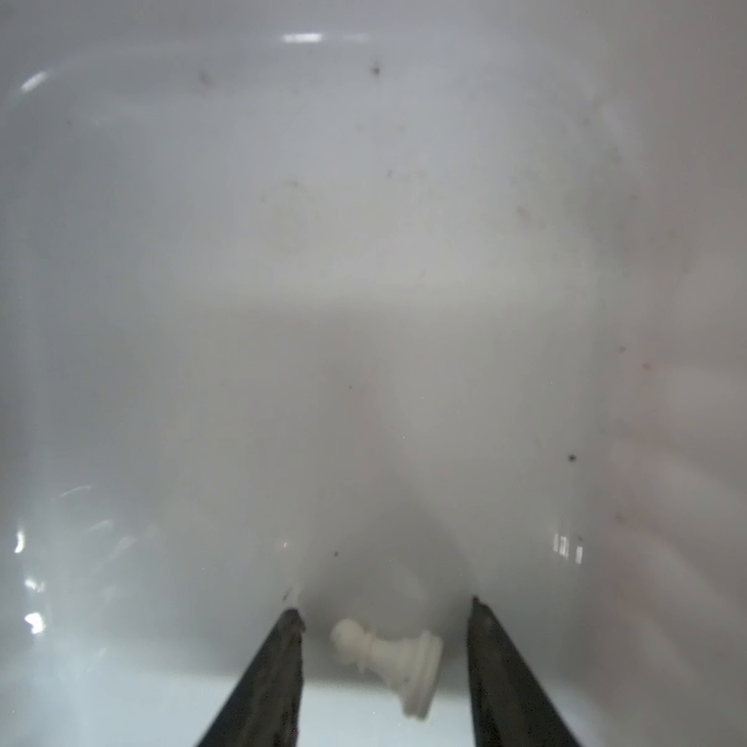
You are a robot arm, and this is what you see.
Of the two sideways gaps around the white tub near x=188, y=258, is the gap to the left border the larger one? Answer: No
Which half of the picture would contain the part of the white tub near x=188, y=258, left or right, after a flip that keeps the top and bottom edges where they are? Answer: Right
